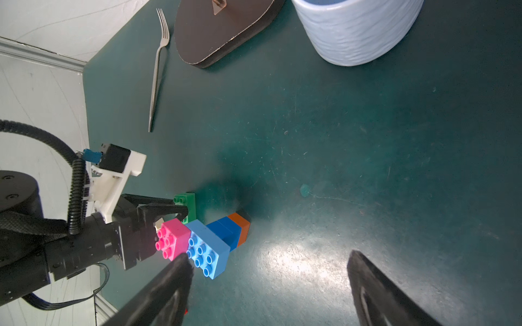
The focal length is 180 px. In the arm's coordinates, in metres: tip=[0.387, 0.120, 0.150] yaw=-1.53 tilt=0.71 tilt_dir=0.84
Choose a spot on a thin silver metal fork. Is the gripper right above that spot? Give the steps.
Thin silver metal fork: at (158, 64)
Going straight down, the gripper lands at: (328, 207)
Offset right in the picture ≈ -0.353 m
Offset up in the picture ≈ 0.242 m
Picture right, in the arm's axes = (cos(yaw), sin(yaw)) = (cos(-1.53), sin(-1.53)) = (0.041, -0.999)
Picture up, in the arm's axes = (-sin(yaw), cos(yaw)) = (0.999, 0.041)
Move = offset right * picture right + offset up * picture up = -0.353 * (0.041, -0.999) + 0.242 * (0.999, 0.041) = (0.227, 0.363) m
Target = tip + move = (0.387, 0.120) + (0.227, 0.363) = (0.614, 0.483) m
Distance to move = sqrt(0.227^2 + 0.363^2) = 0.428 m
Lined up (within 0.02 m)? 0.428 >= 0.02, so no
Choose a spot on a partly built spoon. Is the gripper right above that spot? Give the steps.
Partly built spoon: at (206, 242)
Going straight down, the gripper lands at: (328, 207)
Offset right in the picture ≈ -0.121 m
Offset up in the picture ≈ -0.039 m
Picture right, in the arm's axes = (cos(yaw), sin(yaw)) = (cos(-1.53), sin(-1.53)) = (0.041, -0.999)
Picture up, in the arm's axes = (-sin(yaw), cos(yaw)) = (0.999, 0.041)
Move = offset right * picture right + offset up * picture up = -0.121 * (0.041, -0.999) + (-0.039) * (0.999, 0.041) = (-0.044, 0.119) m
Target = tip + move = (0.387, 0.120) + (-0.044, 0.119) = (0.343, 0.239) m
Distance to move = sqrt((-0.044)^2 + 0.119^2) = 0.127 m
Lined up (within 0.02 m)? 0.127 >= 0.02, so no
